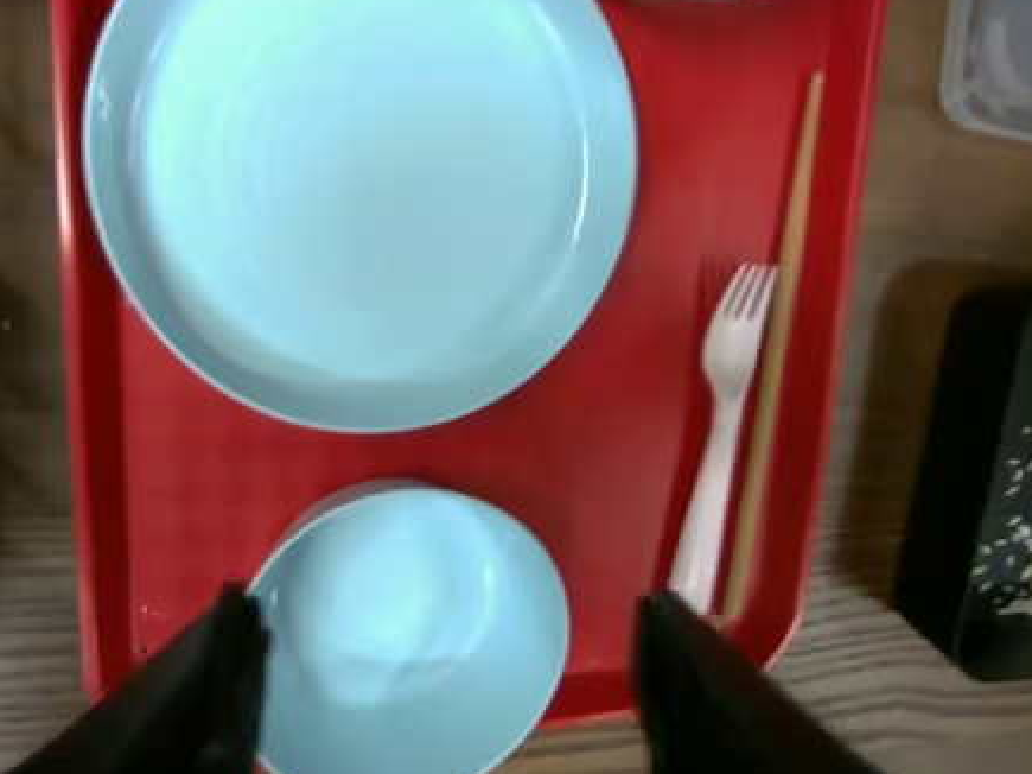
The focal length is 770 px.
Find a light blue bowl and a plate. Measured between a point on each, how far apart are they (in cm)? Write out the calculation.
Light blue bowl: at (411, 594), depth ≈ 30.9 cm
Plate: at (359, 119), depth ≈ 27.0 cm
Offset across the image ≈ 17.9 cm
Depth offset = 30.9 − 27.0 = 3.9 cm
Distance = √(offset across the image² + depth offset²) = √(17.9² + 3.9²) = 18.3 cm
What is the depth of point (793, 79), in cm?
31.2
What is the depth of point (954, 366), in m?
0.353
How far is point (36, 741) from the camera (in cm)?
28.8
